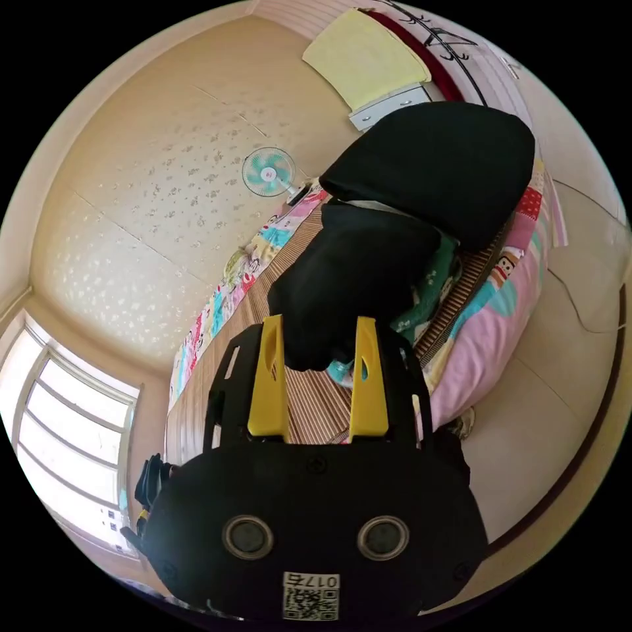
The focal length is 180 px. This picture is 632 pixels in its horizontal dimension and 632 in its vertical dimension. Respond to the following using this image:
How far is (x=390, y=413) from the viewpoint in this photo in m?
0.06

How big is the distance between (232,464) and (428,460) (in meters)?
0.06

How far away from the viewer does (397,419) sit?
0.203ft

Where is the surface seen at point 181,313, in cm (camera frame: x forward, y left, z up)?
(164.0, 141.3, 12.2)

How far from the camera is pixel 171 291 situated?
1.47 meters

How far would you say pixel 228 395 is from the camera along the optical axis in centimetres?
7.0

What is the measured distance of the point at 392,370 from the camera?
80 mm

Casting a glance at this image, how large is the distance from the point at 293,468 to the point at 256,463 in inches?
0.44

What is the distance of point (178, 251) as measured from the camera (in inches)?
50.08

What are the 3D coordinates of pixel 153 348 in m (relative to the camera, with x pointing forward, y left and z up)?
(1.702, 1.962, -0.278)

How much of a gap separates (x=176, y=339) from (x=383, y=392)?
2358 millimetres

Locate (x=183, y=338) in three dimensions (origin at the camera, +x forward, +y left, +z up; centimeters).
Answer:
(178.7, 151.0, -14.3)

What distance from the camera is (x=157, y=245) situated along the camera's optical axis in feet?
3.83

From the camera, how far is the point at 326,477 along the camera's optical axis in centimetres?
4.2

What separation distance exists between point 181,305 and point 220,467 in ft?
6.80

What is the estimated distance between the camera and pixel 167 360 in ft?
6.10
